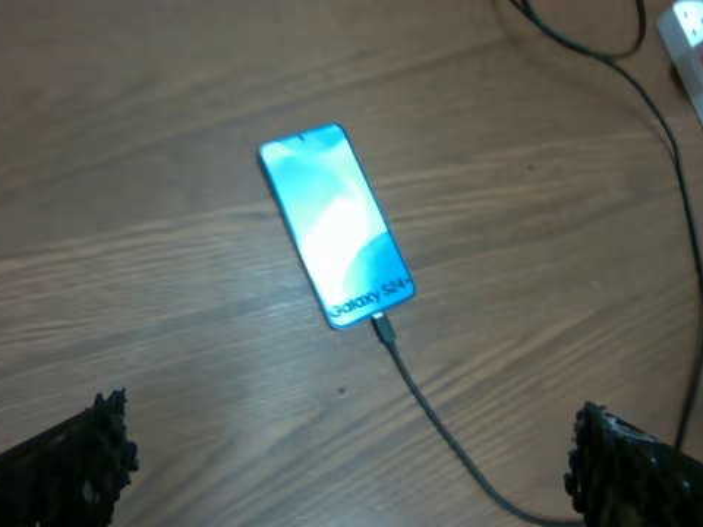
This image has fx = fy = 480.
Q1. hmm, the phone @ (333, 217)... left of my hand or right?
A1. Left.

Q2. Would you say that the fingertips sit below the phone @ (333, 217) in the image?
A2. Yes.

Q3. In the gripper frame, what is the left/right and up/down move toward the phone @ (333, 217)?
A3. Left 18 mm, down 61 mm.

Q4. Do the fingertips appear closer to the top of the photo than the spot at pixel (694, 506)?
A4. Yes.

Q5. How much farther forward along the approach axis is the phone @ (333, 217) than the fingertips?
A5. Roughly 286 mm.

